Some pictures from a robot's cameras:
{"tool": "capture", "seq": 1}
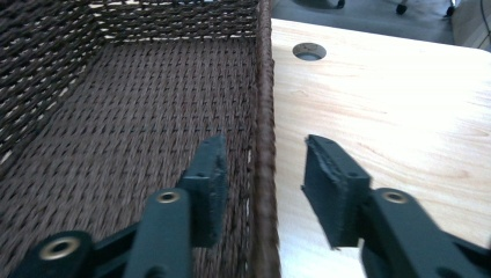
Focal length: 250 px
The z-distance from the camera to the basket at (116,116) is 27.8 centimeters.
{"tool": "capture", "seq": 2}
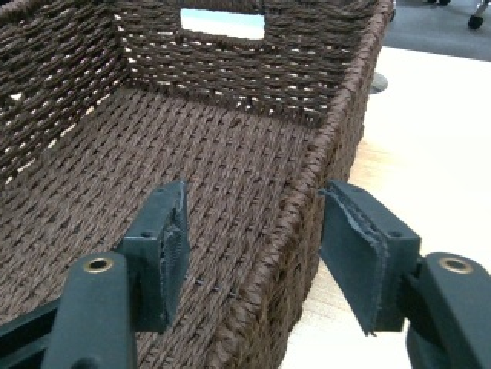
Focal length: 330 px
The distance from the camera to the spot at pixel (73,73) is 29.4 centimeters.
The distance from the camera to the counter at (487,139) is 30.0 centimeters.
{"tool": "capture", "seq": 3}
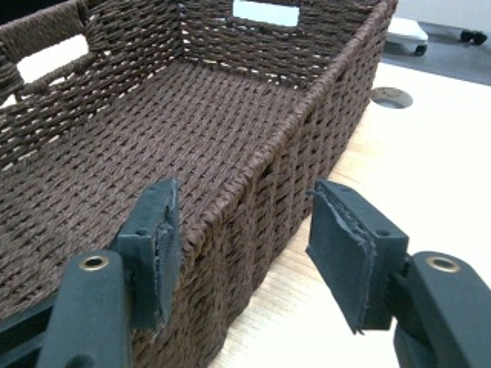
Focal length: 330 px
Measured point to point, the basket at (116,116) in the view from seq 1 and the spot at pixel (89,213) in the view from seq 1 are 11.3 centimeters apart.
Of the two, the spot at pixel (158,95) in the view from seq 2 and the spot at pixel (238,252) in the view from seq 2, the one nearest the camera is the spot at pixel (238,252) in the view from seq 2.
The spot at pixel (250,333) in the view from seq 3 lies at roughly 20.6 centimeters from the camera.
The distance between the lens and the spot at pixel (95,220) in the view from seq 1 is 20.3 centimeters.
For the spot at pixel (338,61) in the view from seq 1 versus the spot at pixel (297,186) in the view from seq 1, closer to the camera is the spot at pixel (297,186) in the view from seq 1.
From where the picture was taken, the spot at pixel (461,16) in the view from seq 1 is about 142.8 centimeters away.
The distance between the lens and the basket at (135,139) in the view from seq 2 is 29.7 centimeters.
